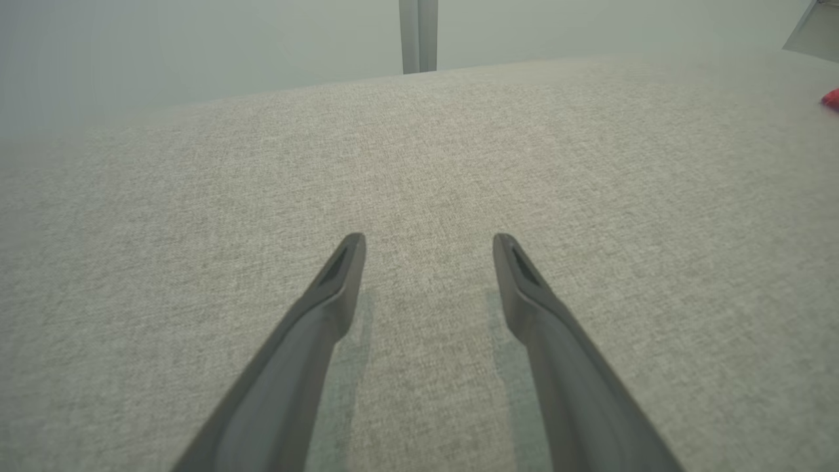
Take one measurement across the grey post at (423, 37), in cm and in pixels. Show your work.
True size ≈ 7.0 cm
Edge pixels: (400, 37), (437, 37)
Size in pixels = 437 - 400 = 37 px
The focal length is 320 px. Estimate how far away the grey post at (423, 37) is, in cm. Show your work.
Distance = focal length * true size / size in pixels = 320 * 7.0 / 37 = 60.5 cm
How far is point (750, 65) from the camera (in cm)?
32.6
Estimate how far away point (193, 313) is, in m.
0.115
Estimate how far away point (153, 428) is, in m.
0.090
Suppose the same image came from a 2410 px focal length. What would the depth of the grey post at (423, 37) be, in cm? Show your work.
Distance = focal length * true size / size in pixels = 2410 * 7.0 / 37 = 455.9 cm
